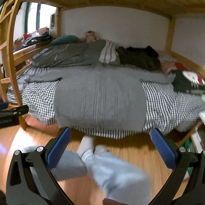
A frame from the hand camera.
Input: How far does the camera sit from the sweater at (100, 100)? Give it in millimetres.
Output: ~540 millimetres
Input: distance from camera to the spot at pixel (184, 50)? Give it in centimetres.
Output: ~84.3 centimetres
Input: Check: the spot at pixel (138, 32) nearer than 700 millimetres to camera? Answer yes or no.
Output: No
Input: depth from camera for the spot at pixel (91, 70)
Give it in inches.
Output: ~30.0 inches
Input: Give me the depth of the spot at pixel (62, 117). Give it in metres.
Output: ~0.530 metres
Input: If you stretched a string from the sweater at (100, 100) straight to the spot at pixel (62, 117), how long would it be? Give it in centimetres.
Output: ~24.4 centimetres
